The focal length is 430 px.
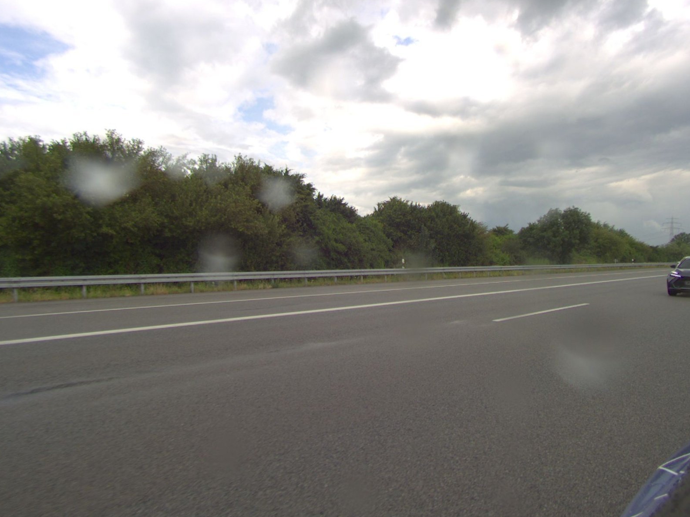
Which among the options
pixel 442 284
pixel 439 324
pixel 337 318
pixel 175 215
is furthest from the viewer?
pixel 175 215

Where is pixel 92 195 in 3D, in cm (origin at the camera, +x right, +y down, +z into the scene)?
(-1278, -310, 2125)

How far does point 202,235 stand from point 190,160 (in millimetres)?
4764

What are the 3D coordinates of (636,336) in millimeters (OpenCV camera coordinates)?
(5314, 1372, 8173)

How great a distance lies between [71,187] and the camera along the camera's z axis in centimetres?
2071

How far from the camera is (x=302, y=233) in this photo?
36.0m

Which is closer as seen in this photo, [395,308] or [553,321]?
[553,321]

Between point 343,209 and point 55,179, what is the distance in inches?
931

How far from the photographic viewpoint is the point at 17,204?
20.7 m

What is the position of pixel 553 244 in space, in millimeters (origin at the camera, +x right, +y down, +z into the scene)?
(30694, -1960, 65054)

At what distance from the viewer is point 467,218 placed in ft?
155

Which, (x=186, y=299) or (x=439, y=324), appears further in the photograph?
(x=186, y=299)

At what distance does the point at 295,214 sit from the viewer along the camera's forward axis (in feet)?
117

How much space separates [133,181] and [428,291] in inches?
660

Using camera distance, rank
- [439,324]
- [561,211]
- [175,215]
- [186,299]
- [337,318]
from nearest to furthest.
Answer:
[439,324] → [337,318] → [186,299] → [175,215] → [561,211]

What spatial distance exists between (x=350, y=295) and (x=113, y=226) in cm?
1450

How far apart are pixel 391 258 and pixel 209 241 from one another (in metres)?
20.9

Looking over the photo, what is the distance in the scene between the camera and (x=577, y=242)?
2653 inches

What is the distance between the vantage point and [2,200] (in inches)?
845

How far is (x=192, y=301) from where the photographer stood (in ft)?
44.1

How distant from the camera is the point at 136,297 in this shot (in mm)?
14712

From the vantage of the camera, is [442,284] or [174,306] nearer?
[174,306]

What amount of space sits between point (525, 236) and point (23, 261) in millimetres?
67161
